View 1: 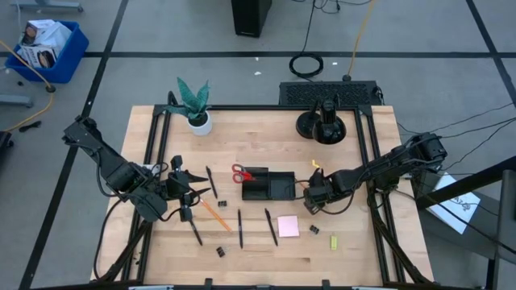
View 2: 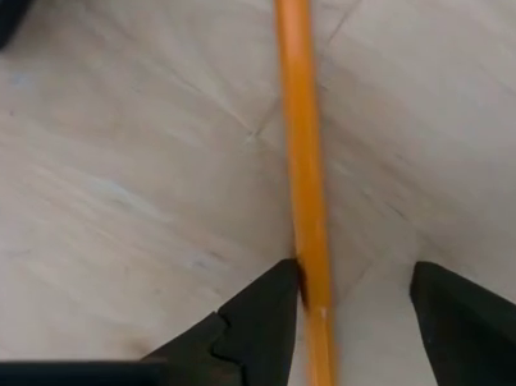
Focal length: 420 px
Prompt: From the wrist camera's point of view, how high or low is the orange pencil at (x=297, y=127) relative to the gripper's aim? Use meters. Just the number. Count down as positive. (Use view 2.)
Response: -0.04

